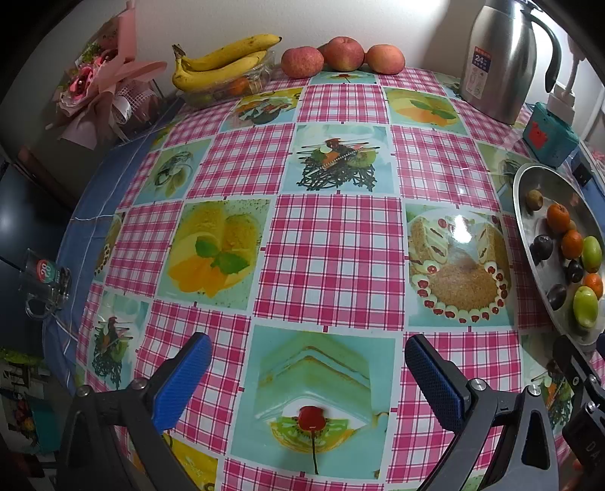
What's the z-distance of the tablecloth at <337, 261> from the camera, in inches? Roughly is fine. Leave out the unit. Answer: 7
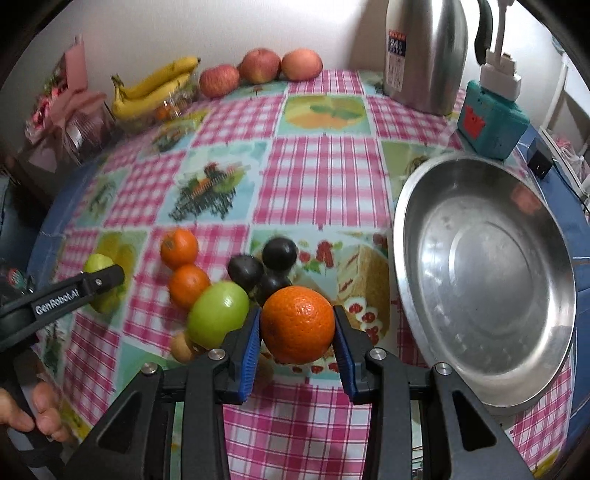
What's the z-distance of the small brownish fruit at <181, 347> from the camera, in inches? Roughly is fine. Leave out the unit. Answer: 5
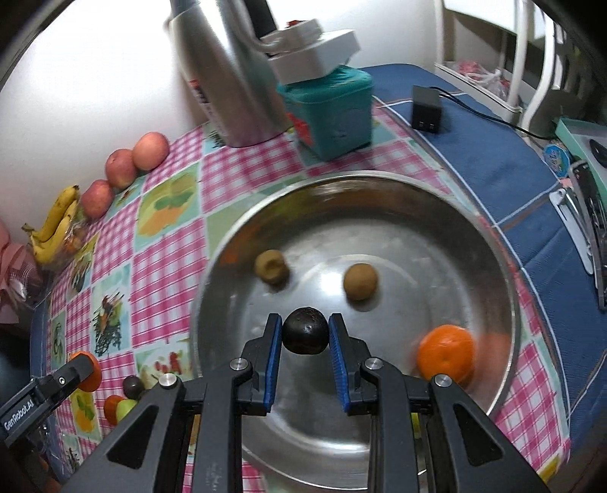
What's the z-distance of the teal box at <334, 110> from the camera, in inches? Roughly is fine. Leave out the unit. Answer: 7
